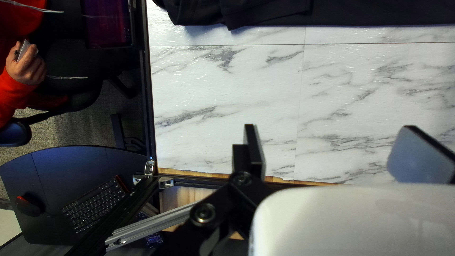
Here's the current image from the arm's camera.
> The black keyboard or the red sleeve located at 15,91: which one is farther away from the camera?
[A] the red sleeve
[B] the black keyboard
B
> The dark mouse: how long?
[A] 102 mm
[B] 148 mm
A
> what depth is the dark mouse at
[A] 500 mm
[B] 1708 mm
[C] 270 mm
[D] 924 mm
D
